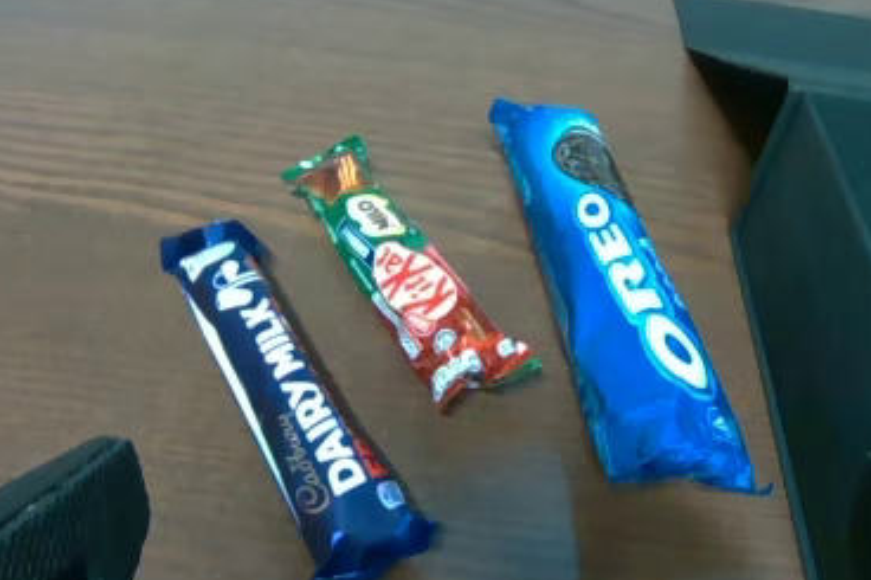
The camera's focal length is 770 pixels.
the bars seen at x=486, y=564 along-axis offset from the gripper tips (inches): 4
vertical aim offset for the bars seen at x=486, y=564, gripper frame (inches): down: 5
